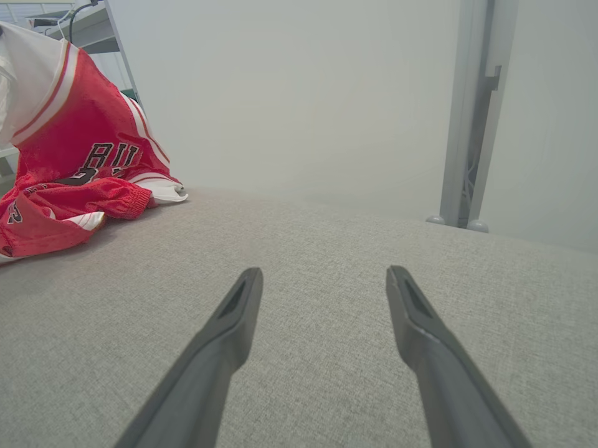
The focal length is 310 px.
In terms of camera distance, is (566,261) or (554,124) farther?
(554,124)

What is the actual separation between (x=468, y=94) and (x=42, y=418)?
595 mm

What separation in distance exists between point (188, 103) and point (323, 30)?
0.494m

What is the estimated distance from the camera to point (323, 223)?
0.347 m

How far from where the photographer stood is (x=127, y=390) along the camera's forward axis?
18.1 cm

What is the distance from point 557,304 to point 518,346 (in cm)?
5.8

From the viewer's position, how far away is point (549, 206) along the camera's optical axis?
457mm

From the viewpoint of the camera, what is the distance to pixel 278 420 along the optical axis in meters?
0.151

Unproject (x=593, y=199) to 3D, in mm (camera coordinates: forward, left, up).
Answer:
(415, -435, 36)

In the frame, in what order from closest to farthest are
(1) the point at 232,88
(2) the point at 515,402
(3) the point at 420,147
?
(2) the point at 515,402
(3) the point at 420,147
(1) the point at 232,88

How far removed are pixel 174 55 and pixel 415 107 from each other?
2.173 feet

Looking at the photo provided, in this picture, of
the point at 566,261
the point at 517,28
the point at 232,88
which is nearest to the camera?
the point at 566,261

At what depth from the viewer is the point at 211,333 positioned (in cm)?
7.7

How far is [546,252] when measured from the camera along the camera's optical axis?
0.823ft

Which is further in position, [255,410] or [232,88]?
[232,88]

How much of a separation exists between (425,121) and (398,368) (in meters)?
0.466

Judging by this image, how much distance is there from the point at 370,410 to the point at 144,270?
0.775ft

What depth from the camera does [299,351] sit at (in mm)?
185

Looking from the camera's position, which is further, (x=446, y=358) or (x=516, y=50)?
(x=516, y=50)

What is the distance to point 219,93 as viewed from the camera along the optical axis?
0.789 m

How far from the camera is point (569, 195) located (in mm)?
434

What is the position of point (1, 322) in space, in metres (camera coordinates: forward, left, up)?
(0.263, 0.252, -0.084)

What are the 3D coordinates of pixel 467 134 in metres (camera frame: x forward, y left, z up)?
(0.491, -0.281, 0.150)
